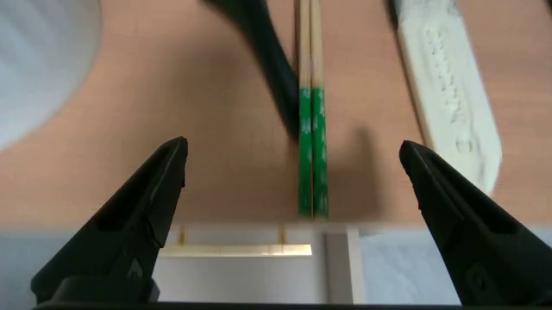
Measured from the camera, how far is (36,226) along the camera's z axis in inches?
5.69

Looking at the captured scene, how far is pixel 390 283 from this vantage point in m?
0.844

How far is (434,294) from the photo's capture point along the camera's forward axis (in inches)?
33.05
